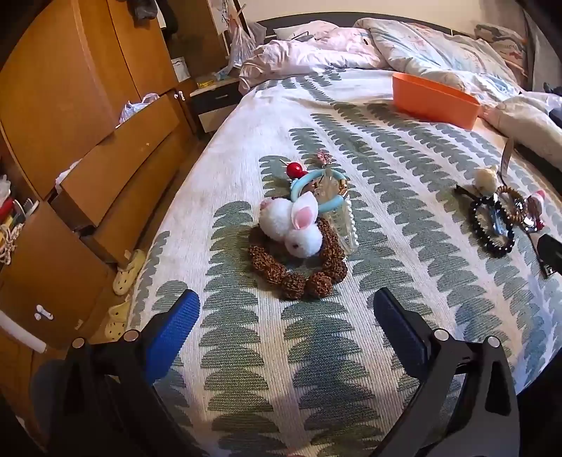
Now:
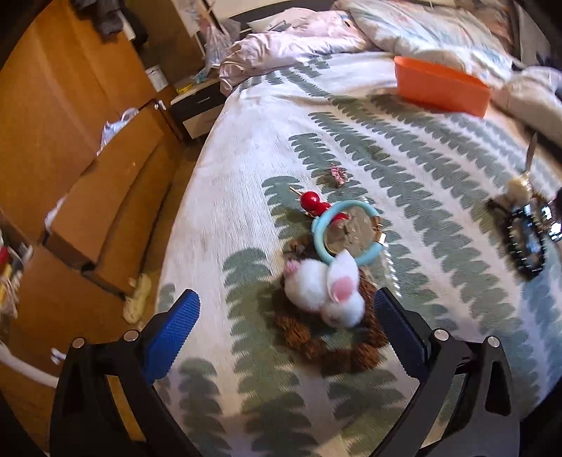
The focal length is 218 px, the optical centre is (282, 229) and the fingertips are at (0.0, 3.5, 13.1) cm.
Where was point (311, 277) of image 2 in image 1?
[279, 208]
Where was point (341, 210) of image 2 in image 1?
[317, 175]
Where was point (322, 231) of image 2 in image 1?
[299, 189]
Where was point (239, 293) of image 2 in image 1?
[223, 233]
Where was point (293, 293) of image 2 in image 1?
[264, 218]
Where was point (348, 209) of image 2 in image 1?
[322, 175]
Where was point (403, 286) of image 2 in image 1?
[363, 241]
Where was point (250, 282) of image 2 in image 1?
[234, 225]
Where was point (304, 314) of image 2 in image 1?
[272, 243]
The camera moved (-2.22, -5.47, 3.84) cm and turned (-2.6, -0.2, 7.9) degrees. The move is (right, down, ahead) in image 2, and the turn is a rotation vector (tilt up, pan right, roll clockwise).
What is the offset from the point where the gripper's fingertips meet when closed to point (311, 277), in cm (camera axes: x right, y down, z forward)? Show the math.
In image 1: (279, 208)
Lens distortion: small
With the camera's turn undone = (279, 208) rotated by (2.6, 0.2, -7.9) degrees = (276, 199)
Parallax in y = 199 − 277 = -78 px
Pixels from centre = 199 − 229 = -30 px
Depth = (focal length × move down − pixels from centre × move ahead) / parallax = (218 × (-5.47) − (-30) × 3.84) / (-78) = (-1192.46 − (-115.2)) / (-78) = -1077.26 / (-78) = 13.8 cm
Right of the camera ≈ 1.9 cm
Down from the camera ≈ 3.2 cm
Offset = (right, down, depth) − fingertips = (1.9, 3.2, 13.8) − (0.0, 3.5, 13.1) = (1.9, -0.3, 0.7) cm
Would the fingertips close on that exact spot? maybe
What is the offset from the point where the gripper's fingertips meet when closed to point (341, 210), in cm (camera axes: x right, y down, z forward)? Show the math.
In image 1: (317, 175)
Lens distortion: small
With the camera's turn undone = (317, 175) rotated by (2.6, 0.2, -7.9) degrees = (310, 160)
Parallax in y = 160 − 210 = -50 px
Pixels from centre = 160 − 229 = -69 px
Depth = (focal length × move down − pixels from centre × move ahead) / parallax = (218 × (-5.47) − (-69) × 3.84) / (-50) = (-1192.46 − (-264.96)) / (-50) = -927.5 / (-50) = 18.6 cm
Right of the camera = (x − centre x) × depth / focal length = (341 − 282) × 18.6 / 218 = 5.0 cm
Down from the camera = (y − centre y) × depth / focal length = (210 − 229) × 18.6 / 218 = -1.6 cm
Offset = (right, down, depth) − fingertips = (5.0, -1.6, 18.6) − (0.0, 3.5, 13.1) = (5.0, -5.1, 5.5) cm
Would the fingertips close on that exact spot? no
